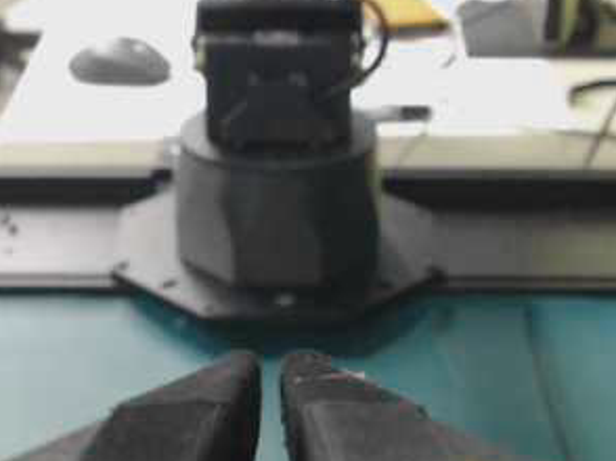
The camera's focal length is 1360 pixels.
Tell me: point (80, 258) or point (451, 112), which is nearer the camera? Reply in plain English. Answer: The nearer to the camera, of point (80, 258) and point (451, 112), is point (80, 258).
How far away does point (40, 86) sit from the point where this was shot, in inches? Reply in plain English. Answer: The picture puts point (40, 86) at a depth of 43.3 inches.
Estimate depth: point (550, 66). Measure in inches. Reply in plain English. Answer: By my estimate, point (550, 66) is 45.6 inches from the camera.
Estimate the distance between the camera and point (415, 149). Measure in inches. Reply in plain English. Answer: The distance from the camera to point (415, 149) comes out to 39.7 inches.
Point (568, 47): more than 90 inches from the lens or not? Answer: no
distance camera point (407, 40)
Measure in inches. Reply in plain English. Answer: Point (407, 40) sits 47.5 inches from the camera.
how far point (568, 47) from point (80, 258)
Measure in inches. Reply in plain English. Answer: Taking depth into account, point (568, 47) and point (80, 258) are 23.2 inches apart.
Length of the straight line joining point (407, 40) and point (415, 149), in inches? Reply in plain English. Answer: The distance separating point (407, 40) and point (415, 149) is roughly 8.8 inches.
